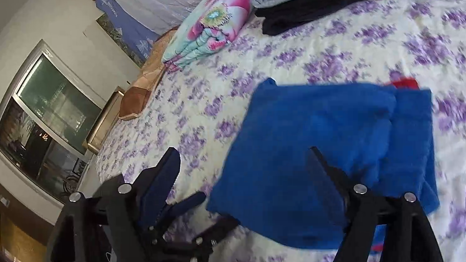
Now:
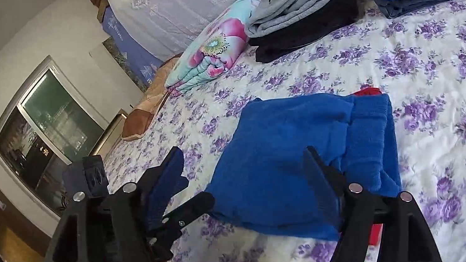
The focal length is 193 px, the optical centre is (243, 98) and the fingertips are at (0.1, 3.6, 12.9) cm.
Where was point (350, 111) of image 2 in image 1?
[393, 107]
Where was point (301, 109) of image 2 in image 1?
[334, 101]
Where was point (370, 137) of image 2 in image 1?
[416, 141]
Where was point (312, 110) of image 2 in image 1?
[349, 103]
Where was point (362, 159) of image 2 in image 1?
[405, 165]
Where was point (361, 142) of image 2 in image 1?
[404, 146]
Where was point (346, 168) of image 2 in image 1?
[385, 175]
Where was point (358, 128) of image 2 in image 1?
[403, 128]
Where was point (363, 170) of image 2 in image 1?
[405, 179]
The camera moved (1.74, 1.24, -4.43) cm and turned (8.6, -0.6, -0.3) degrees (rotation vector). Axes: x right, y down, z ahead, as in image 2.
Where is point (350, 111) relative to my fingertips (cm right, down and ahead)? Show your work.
In image 1: (393, 107)
Lens distortion: too large to triangulate
Depth ≈ 14.5 cm
Right of the camera ≈ 9.1 cm
Down from the camera ≈ 1.1 cm
From the fingertips = (right, down, depth) − fingertips = (9.1, 1.1, 14.5) − (0.1, 3.6, 12.9) = (9.0, -2.5, 1.6) cm
Is that point where the fingertips would close? no
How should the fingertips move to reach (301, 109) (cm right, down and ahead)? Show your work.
In image 1: (334, 101)
Lens distortion: too large to triangulate
Depth ≈ 17.6 cm
Right of the camera ≈ 5.5 cm
Down from the camera ≈ 1.1 cm
From the fingertips = (right, down, depth) − fingertips = (5.5, 1.1, 17.6) − (0.1, 3.6, 12.9) = (5.4, -2.5, 4.7) cm
Is that point where the fingertips would close? no
